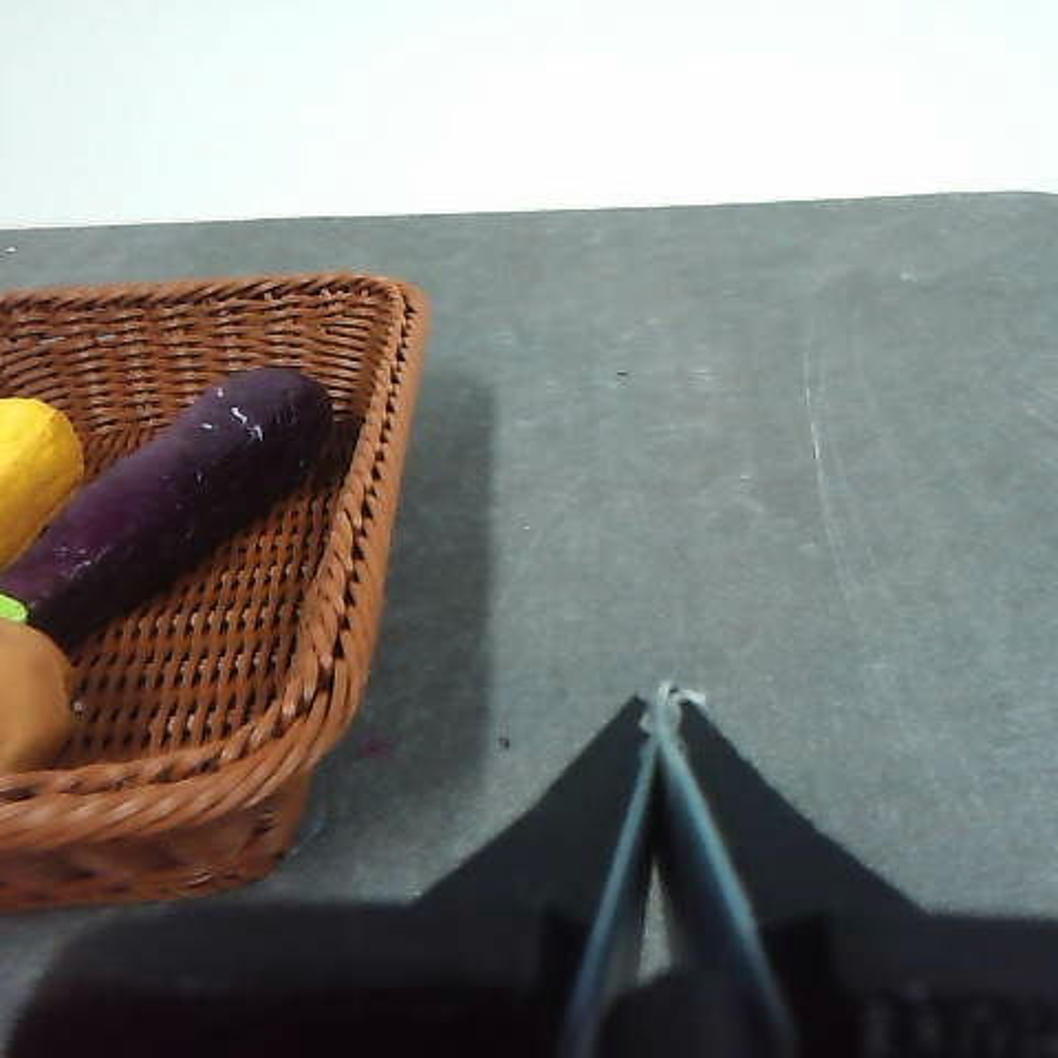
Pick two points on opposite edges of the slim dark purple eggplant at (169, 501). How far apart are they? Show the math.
Actual size: about 3.8 cm
Endpoints: (132, 455), (209, 551)
Size in pixels = sqrt((209 - 132)^2 + (551 - 455)^2) = 123 px
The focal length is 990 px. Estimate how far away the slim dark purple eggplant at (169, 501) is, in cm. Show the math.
Depth = focal length * actual size / size in pixels = 990 * 3.8 / 123 = 30.6 cm
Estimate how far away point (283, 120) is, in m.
0.66
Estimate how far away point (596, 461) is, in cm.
42.6
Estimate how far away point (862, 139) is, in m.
0.72
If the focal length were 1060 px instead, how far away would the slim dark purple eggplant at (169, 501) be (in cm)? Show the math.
Depth = focal length * actual size / size in pixels = 1060 * 3.8 / 123 = 32.7 cm
